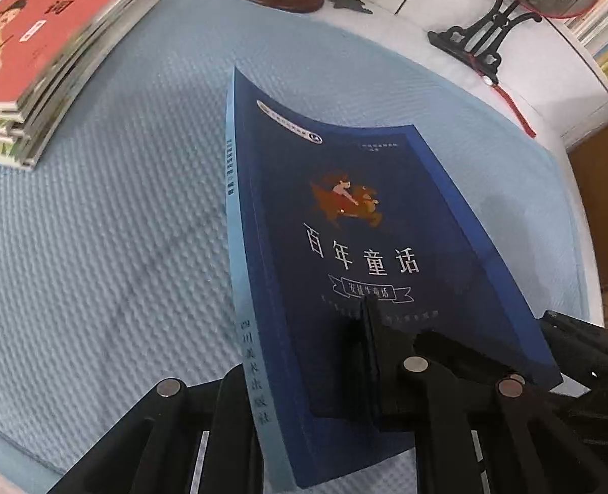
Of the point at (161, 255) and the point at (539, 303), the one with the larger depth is the point at (539, 303).
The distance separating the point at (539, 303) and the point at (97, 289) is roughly 37.3cm.
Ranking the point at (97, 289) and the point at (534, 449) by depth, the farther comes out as the point at (97, 289).
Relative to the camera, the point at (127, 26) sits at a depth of 19.3cm.
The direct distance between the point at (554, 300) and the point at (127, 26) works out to 51.8cm.
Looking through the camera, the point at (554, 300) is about 26.4cm away.
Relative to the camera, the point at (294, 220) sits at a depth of 14.0cm.
